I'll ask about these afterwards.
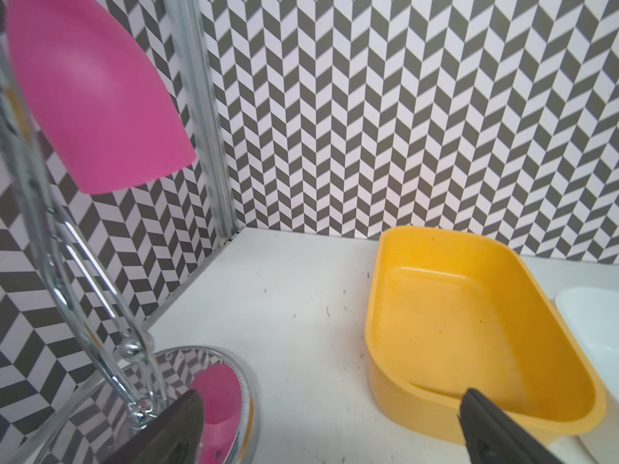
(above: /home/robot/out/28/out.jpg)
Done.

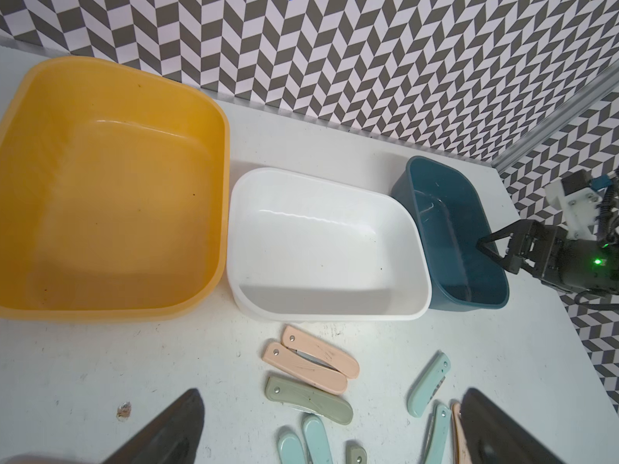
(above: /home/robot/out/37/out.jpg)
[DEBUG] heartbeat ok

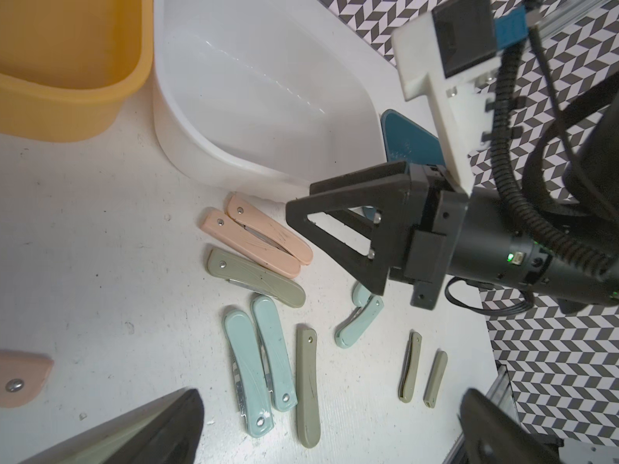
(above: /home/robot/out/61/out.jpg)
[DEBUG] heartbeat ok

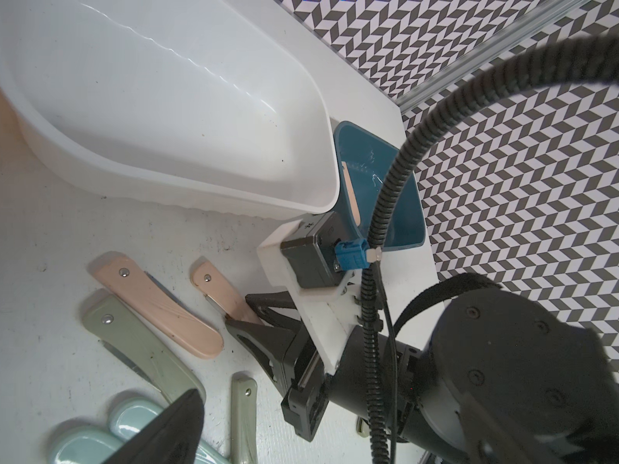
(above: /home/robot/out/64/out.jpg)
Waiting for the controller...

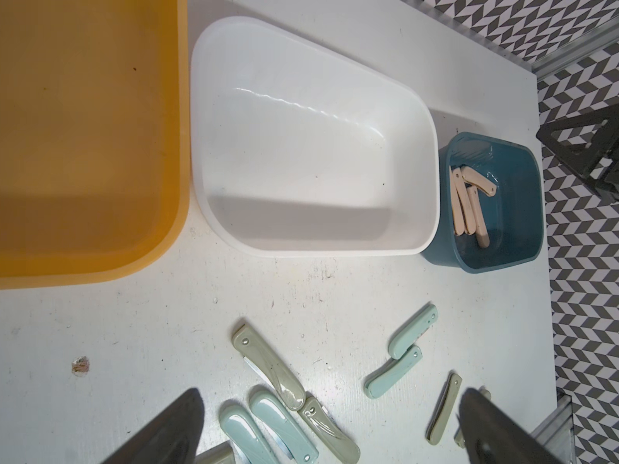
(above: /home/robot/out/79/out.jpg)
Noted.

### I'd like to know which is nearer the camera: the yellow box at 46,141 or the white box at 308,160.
the yellow box

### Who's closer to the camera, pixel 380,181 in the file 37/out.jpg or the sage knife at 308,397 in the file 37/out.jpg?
the sage knife at 308,397 in the file 37/out.jpg

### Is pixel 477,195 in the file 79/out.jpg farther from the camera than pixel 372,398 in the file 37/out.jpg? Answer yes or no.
yes

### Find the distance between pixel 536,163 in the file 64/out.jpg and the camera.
0.582 m

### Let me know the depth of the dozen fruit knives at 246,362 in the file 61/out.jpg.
0.216 m

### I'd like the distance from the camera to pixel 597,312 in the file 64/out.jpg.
0.510 m

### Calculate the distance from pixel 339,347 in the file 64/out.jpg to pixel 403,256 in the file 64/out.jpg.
0.429 m

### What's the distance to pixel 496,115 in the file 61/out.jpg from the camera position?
0.142 m

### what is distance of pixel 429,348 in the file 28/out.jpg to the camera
0.262 m

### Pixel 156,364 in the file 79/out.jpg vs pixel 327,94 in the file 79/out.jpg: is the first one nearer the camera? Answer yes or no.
yes

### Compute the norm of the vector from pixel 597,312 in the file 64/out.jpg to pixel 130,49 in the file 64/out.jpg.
0.859 m

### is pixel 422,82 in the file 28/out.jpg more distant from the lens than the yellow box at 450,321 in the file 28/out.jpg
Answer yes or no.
yes

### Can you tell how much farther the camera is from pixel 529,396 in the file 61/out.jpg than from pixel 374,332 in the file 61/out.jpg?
0.285 m

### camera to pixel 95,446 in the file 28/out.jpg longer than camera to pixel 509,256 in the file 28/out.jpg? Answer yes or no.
no

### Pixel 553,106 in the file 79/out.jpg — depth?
0.614 m

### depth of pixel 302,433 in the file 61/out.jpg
0.232 m

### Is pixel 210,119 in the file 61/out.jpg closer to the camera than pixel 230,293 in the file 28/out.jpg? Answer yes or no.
yes

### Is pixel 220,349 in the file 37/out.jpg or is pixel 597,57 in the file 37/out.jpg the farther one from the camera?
pixel 597,57 in the file 37/out.jpg

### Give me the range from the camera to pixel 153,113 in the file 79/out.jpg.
0.224 m

